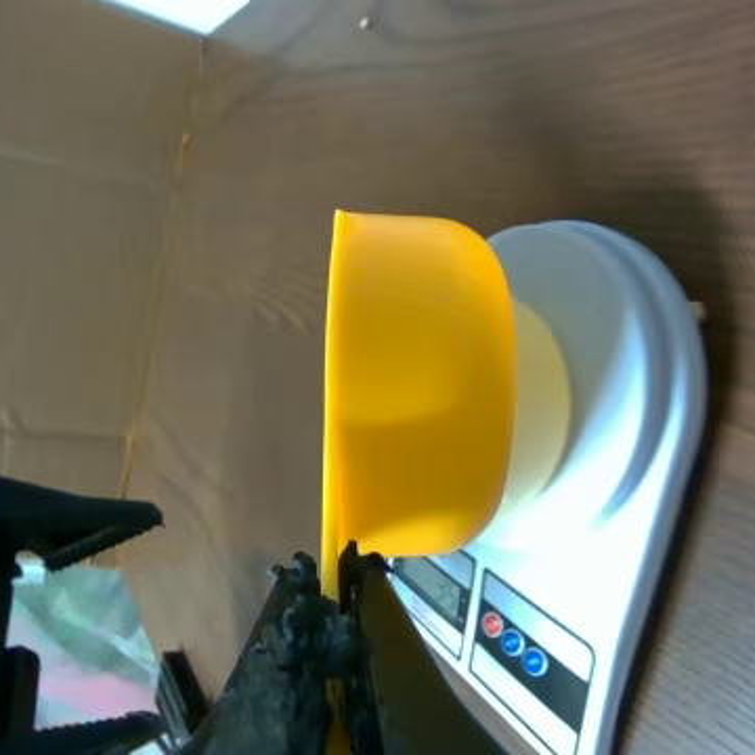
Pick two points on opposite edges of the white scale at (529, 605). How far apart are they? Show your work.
Actual size ≈ 21.5 cm
Edges: (491, 704), (622, 235)
Size in the image = √((622 − 491)² + (704 − 235)²) = 487 px
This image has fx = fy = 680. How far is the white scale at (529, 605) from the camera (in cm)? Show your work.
Depth = focal length × actual size ÷ size in the image = 680 × 21.5 ÷ 487 = 30.0 cm
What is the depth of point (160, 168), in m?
0.98
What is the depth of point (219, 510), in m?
0.70
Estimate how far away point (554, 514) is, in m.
0.27
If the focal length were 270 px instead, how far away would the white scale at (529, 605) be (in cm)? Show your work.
Depth = focal length × actual size ÷ size in the image = 270 × 21.5 ÷ 487 = 11.9 cm
